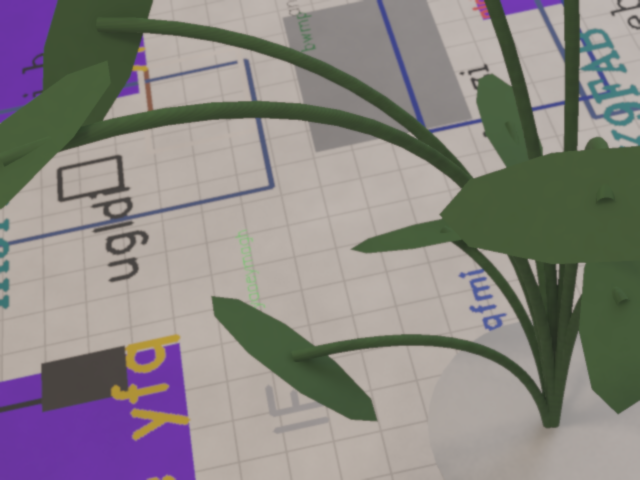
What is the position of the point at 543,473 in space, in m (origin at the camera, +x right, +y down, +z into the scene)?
(0.086, 0.090, 0.422)

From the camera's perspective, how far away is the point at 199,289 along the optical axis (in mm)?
611

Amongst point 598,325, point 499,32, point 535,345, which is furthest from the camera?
point 535,345

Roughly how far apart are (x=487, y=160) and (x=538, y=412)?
237mm

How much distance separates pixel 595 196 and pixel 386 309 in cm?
36.7

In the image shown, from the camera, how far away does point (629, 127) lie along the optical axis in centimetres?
64.9

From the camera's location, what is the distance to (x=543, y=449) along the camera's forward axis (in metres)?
0.43

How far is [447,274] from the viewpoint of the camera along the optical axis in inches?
23.51

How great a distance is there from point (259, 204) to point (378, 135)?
1.237 feet

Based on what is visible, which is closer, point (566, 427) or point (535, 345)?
point (535, 345)

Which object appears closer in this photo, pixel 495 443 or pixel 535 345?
pixel 535 345

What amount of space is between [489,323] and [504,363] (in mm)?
187

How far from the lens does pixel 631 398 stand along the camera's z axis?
0.30 m

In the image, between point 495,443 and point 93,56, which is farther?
point 495,443

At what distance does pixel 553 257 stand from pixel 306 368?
149 millimetres

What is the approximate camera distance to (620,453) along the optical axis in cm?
42.3

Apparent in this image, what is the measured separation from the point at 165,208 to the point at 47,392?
0.13 meters

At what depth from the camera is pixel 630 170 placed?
0.22 m

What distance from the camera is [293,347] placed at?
1.194 ft

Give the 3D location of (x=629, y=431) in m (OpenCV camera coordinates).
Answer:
(0.121, 0.075, 0.429)

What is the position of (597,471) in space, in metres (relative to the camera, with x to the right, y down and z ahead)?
(0.106, 0.088, 0.420)

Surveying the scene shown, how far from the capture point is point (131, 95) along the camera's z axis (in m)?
0.72

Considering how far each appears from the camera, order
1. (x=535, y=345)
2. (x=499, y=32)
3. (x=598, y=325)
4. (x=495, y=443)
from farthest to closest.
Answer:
(x=495, y=443), (x=535, y=345), (x=598, y=325), (x=499, y=32)
